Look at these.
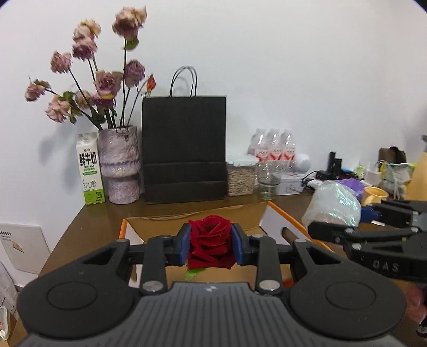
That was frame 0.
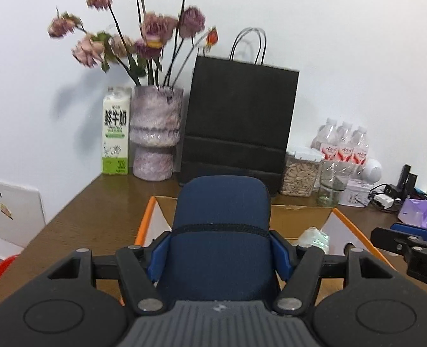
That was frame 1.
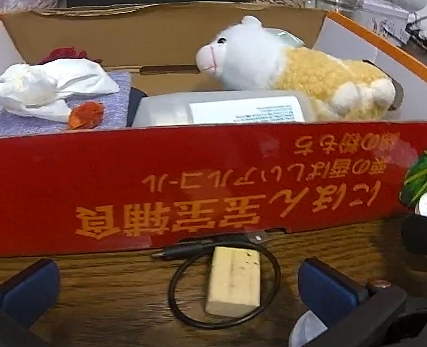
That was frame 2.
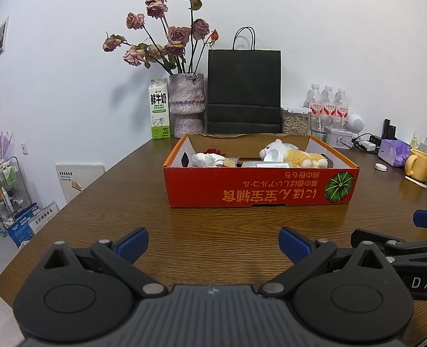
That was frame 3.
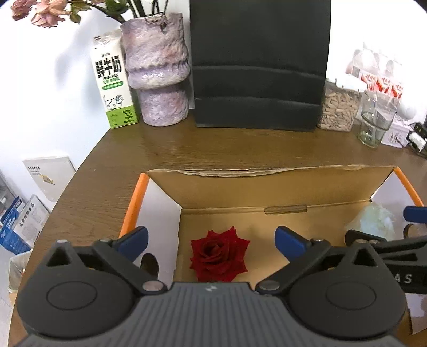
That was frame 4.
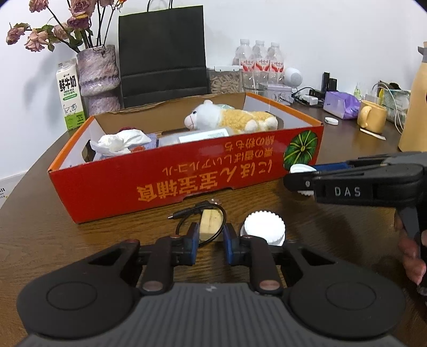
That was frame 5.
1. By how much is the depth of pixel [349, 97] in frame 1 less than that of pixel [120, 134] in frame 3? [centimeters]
26.4 cm
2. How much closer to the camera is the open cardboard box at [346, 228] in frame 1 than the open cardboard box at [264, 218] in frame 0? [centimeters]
10.9 cm
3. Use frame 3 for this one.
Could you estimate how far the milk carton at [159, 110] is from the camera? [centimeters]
73.4 cm
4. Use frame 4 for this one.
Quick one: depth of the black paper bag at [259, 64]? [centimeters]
31.3 cm
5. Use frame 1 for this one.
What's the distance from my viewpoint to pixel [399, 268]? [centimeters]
33.5 cm
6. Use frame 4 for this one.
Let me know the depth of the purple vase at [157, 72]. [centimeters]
32.5 cm
